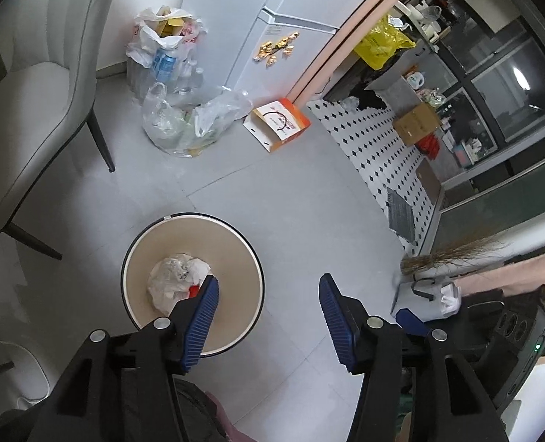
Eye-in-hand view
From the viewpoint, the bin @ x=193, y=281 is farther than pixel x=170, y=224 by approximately 0.164m.
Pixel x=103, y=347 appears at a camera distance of 0.059m.
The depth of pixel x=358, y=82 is 1.392m.
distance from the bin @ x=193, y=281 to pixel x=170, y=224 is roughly 0.219m
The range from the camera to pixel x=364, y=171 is 1.368m.
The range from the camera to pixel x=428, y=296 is 0.909m.
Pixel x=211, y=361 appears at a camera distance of 0.663m.
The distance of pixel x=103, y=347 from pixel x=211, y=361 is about 0.759m.
